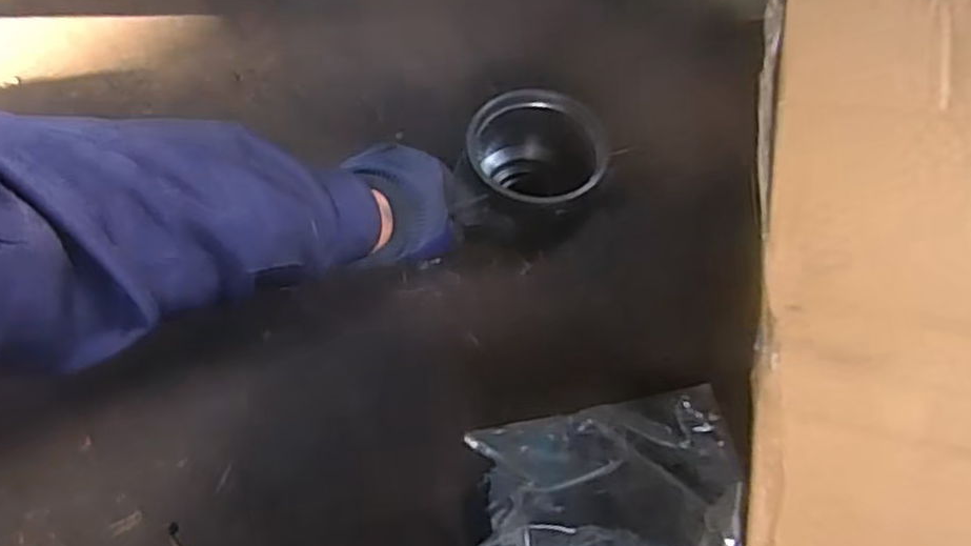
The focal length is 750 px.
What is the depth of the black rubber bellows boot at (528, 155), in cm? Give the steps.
Edges: (464, 152), (610, 152)
Real size ~ 12.8 cm
Size in the image = 610 - 464 = 146 px
Distance = focal length * real size / size in the image = 750 * 12.8 / 146 = 65.8 cm
